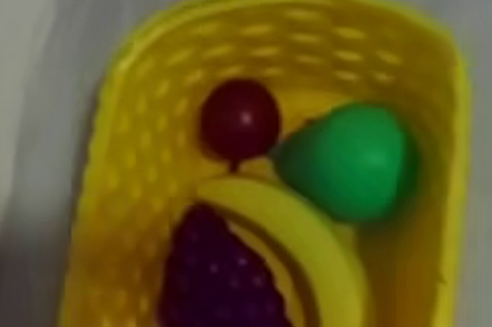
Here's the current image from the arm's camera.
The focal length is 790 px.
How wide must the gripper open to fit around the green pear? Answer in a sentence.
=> My estimate is 2.6 in.
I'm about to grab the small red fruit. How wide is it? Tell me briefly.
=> Best guess: 1.9 in.
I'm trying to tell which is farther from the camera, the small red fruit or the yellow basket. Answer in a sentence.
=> The small red fruit is deeper.
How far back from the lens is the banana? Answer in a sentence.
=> Its depth is about 16.2 in.
